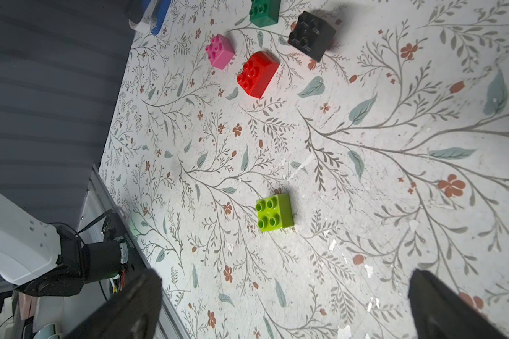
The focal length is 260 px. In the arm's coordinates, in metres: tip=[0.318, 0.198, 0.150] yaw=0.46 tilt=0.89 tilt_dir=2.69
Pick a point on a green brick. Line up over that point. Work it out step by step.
Green brick: at (275, 206)
Going straight down, the gripper lands at: (397, 238)
Gap right in the picture ≈ -0.113 m
Gap up in the picture ≈ 0.020 m
Picture right, in the arm's axes = (cos(yaw), sin(yaw)) = (cos(0.46), sin(0.46)) = (0.896, 0.444)
Picture up, in the arm's axes = (-sin(yaw), cos(yaw)) = (-0.444, 0.896)
Move = gap right × picture right + gap up × picture up = -0.113 × (0.896, 0.444) + 0.020 × (-0.444, 0.896) = (-0.110, -0.032) m
Target = tip + move = (0.318, 0.198) + (-0.110, -0.032) = (0.208, 0.166) m
Length of the move = √((-0.110)² + (-0.032)²) = 0.115 m
Lined up before moving (within 0.02 m)? 0.115 ≥ 0.02, so no
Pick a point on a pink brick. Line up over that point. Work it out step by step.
Pink brick: at (219, 50)
Going straight down, the gripper lands at: (397, 238)
Gap right in the picture ≈ -0.215 m
Gap up in the picture ≈ 0.214 m
Picture right, in the arm's axes = (cos(yaw), sin(yaw)) = (cos(0.46), sin(0.46)) = (0.896, 0.444)
Picture up, in the arm's axes = (-sin(yaw), cos(yaw)) = (-0.444, 0.896)
Move = gap right × picture right + gap up × picture up = -0.215 × (0.896, 0.444) + 0.214 × (-0.444, 0.896) = (-0.288, 0.096) m
Target = tip + move = (0.318, 0.198) + (-0.288, 0.096) = (0.030, 0.294) m
Length of the move = √((-0.288)² + 0.096²) = 0.304 m
Lined up before moving (within 0.02 m)? 0.304 ≥ 0.02, so no
